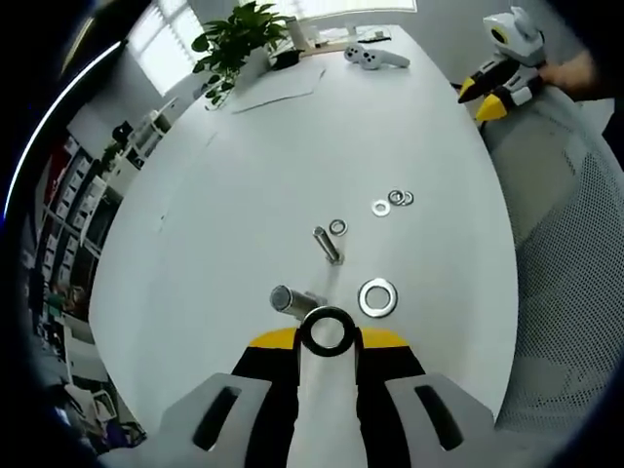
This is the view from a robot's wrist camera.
Query: the surface at (486, 218) further than 420 millimetres from cam
Result: Nope.
Query: Where along the depth axis is the thick stud at (290, 299), counting from the camera?
Result: ~134 millimetres.
Query: Please report how much more distance separates the camera from the counter at (244, 166) than from the surface at (232, 308).
Result: ~106 millimetres.
